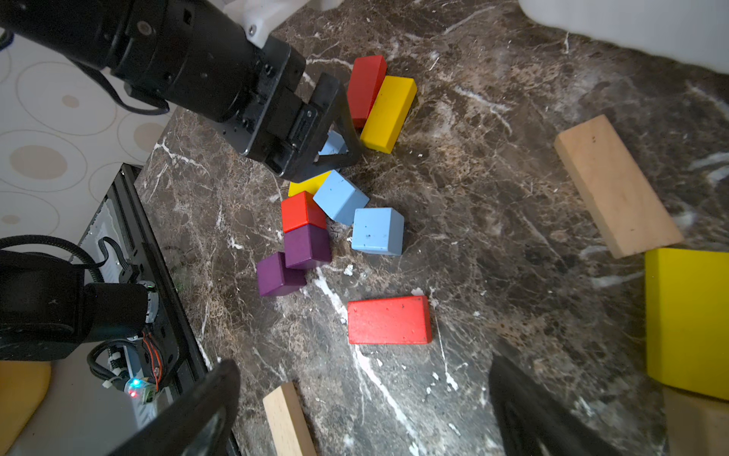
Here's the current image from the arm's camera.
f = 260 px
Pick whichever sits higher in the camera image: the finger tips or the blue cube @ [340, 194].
the blue cube @ [340, 194]
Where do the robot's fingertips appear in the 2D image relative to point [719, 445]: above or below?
above
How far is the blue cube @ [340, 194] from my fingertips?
~13.4 centimetres
